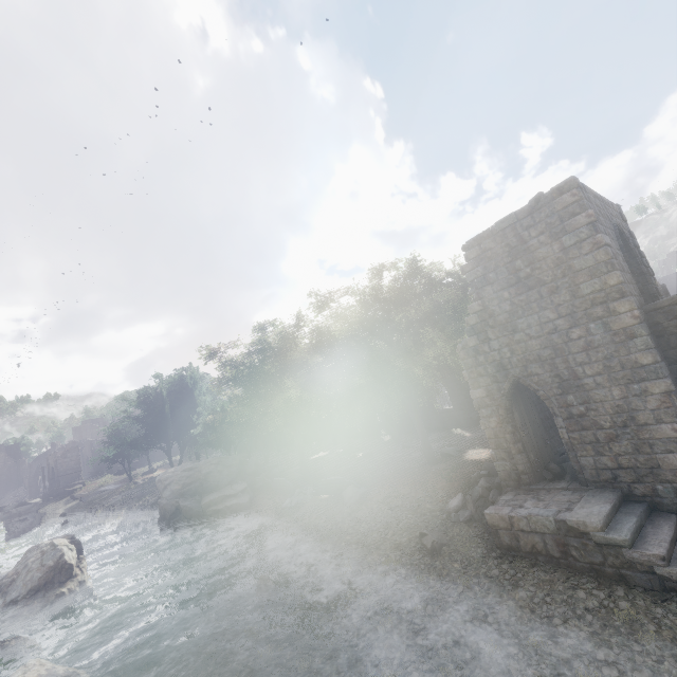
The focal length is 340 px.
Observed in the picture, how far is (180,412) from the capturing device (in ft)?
125

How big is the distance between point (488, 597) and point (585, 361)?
7.78m

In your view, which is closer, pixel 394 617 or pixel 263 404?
pixel 394 617

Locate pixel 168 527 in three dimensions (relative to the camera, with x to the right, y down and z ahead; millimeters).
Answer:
(-12523, 13928, 24969)

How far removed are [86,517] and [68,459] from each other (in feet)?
78.0

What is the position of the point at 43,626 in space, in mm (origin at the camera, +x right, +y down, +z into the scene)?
(-13517, 13226, 15531)

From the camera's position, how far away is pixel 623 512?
9.75 metres

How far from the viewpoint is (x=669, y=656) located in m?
6.95

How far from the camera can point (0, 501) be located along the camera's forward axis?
6575 cm

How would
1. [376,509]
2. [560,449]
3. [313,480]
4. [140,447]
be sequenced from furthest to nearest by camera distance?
[140,447] → [313,480] → [376,509] → [560,449]

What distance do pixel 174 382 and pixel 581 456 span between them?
39.8 metres

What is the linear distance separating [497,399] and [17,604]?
79.6ft

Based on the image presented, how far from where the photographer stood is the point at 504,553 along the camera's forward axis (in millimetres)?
11141

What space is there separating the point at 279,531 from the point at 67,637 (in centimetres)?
1003

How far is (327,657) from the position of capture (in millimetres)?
9758

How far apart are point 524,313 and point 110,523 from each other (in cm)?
3696

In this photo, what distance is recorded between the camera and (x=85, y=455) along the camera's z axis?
243 feet

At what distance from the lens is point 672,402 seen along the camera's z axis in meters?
9.48

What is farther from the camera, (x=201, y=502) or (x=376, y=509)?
(x=201, y=502)

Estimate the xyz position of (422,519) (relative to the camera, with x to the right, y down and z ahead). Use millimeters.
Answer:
(3610, 7788, 14531)

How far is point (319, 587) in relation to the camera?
42.1ft

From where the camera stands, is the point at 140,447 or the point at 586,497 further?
the point at 140,447

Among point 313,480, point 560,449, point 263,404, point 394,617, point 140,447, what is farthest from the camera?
point 140,447
